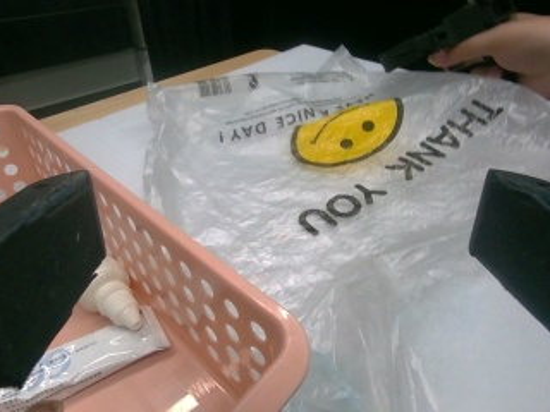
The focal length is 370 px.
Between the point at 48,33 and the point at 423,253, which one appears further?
the point at 48,33

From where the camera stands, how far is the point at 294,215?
0.303m

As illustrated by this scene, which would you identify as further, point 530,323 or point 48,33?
point 48,33

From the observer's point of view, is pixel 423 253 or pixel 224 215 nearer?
pixel 423 253

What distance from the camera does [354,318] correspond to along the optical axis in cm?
22.7

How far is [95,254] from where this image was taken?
80mm

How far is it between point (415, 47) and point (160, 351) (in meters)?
0.401

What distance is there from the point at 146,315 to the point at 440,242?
8.34 inches

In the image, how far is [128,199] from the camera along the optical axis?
0.183m

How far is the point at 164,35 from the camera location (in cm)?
174.3

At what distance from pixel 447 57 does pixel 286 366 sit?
40.3cm

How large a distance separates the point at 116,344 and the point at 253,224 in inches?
5.20

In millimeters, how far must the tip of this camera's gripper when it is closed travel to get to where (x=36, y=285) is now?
65

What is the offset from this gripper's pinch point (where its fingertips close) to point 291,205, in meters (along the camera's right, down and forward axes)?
(0.011, 0.004, 0.205)

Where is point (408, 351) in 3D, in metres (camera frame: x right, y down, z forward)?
(0.075, 0.082, 0.210)

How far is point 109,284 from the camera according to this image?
21.2 centimetres

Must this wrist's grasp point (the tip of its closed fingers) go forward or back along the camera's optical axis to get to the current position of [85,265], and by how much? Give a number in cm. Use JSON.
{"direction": "back", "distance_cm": 3.1}

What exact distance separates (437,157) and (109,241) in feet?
1.005

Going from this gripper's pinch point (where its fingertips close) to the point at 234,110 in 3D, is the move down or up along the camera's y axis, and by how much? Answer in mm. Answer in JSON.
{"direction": "up", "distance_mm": 105}

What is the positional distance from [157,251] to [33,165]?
0.179 meters

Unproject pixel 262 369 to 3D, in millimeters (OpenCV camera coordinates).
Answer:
(-5, 67, 152)

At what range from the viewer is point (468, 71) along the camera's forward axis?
41.2 centimetres

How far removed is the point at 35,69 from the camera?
58.97 inches

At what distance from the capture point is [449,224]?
296mm

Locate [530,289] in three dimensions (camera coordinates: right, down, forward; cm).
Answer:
(4.9, 1.6, 7.1)

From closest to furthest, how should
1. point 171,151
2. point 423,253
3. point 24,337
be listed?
point 24,337 < point 423,253 < point 171,151

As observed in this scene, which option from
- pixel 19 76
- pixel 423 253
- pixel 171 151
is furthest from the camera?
pixel 19 76
